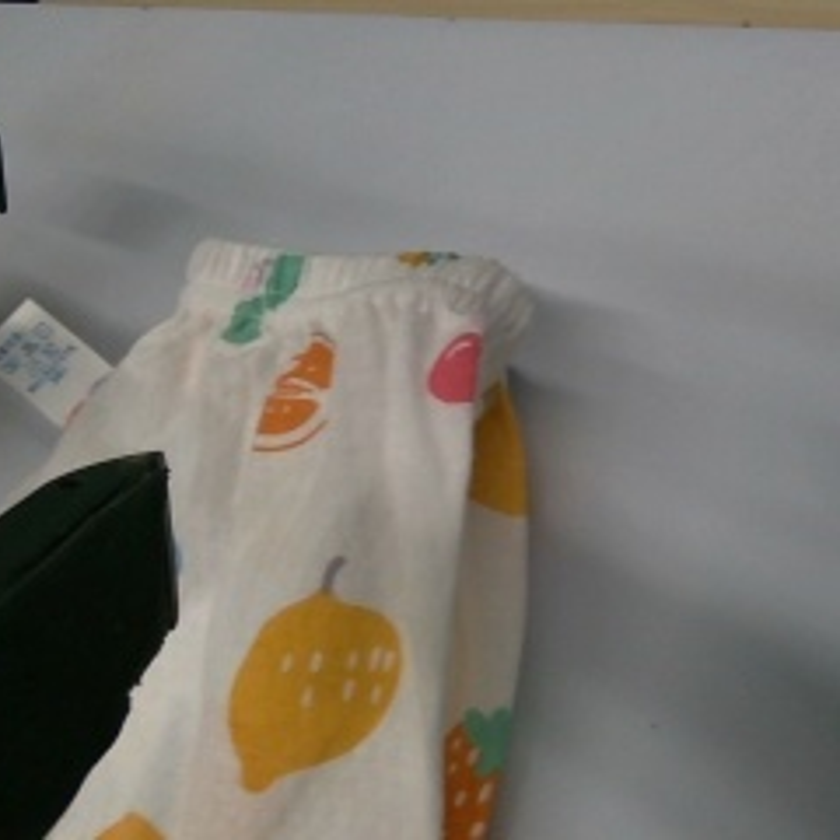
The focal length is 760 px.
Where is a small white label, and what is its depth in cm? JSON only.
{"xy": [40, 358], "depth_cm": 20.1}
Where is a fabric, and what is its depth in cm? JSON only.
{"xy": [313, 393], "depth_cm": 15.0}
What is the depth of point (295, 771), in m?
0.126
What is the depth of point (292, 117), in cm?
27.2
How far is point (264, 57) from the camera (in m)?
0.302
